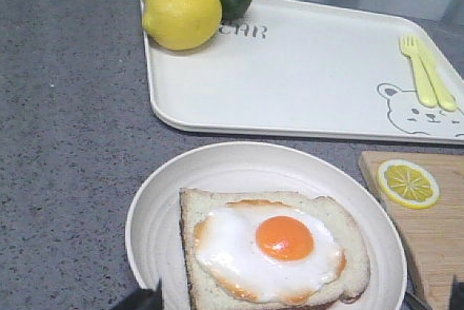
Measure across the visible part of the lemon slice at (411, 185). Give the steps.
Real size ≈ 5.8 cm
Edges: (377, 169), (437, 198)
Apparent size = sqrt((437 - 377)^2 + (198 - 169)^2) = 67 px
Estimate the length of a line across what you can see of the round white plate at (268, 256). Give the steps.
Real size ≈ 19.1 cm
Edges: (130, 210), (401, 301)
Apparent size = sqrt((401 - 130)^2 + (301 - 210)^2) = 286 px
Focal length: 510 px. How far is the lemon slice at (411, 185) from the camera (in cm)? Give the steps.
Depth = focal length * real size / apparent size = 510 * 5.8 / 67 = 44.1 cm
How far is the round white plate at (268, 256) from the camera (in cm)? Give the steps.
Depth = focal length * real size / apparent size = 510 * 19.1 / 286 = 34.1 cm
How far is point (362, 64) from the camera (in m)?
0.611
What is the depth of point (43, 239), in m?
0.338
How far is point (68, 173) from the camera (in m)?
0.382
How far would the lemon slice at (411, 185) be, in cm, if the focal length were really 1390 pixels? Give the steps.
Depth = focal length * real size / apparent size = 1390 * 5.8 / 67 = 120.3 cm
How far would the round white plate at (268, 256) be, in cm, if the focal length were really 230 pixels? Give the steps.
Depth = focal length * real size / apparent size = 230 * 19.1 / 286 = 15.4 cm
